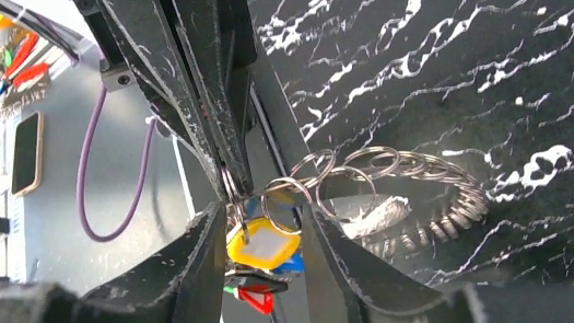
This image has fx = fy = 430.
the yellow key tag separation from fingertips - 2.5 centimetres
